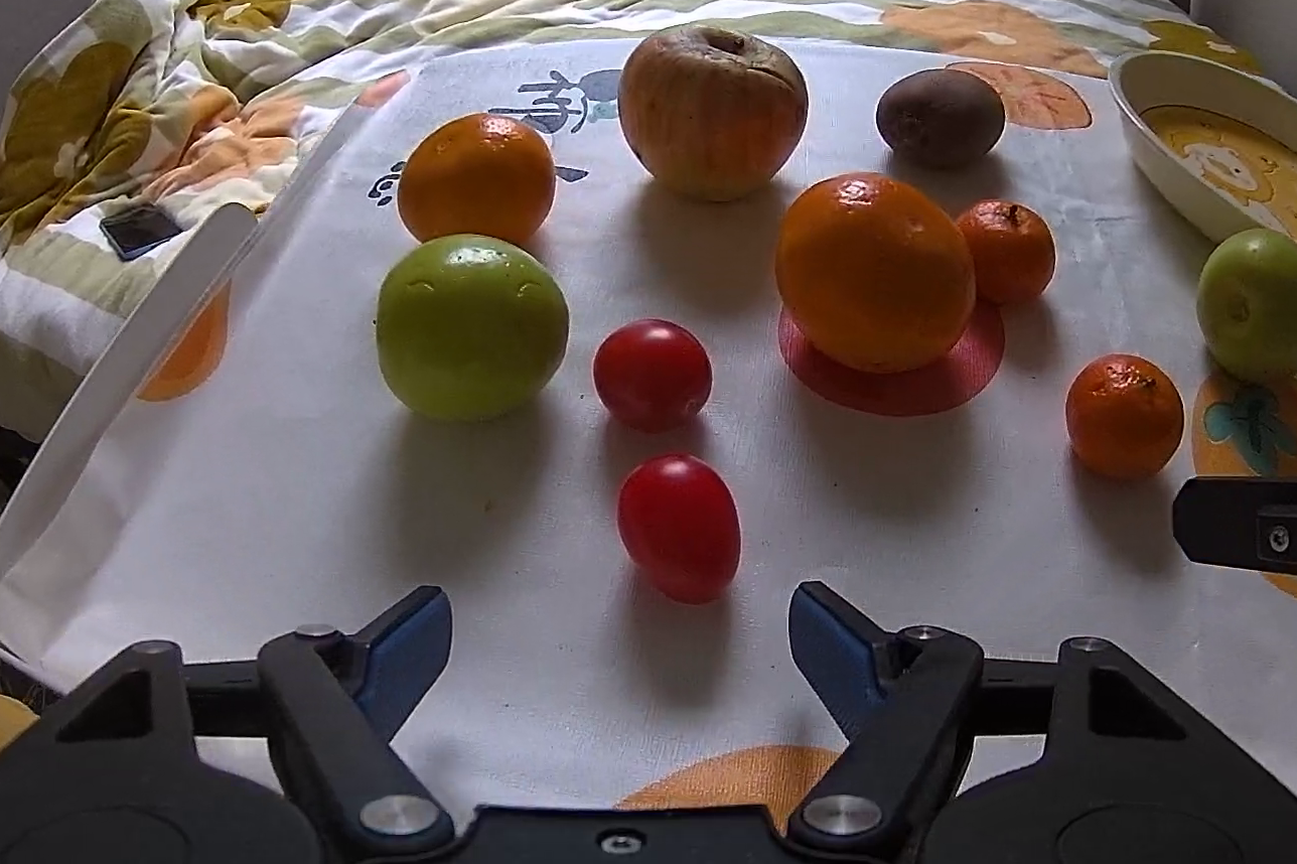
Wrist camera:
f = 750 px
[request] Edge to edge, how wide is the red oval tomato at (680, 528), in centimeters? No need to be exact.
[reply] 3 centimeters
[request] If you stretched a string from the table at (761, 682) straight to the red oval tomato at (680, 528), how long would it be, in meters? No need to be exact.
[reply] 0.04 meters
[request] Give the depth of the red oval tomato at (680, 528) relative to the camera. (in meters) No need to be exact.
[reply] 0.17 meters
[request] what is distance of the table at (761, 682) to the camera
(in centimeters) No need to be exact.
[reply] 17 centimeters
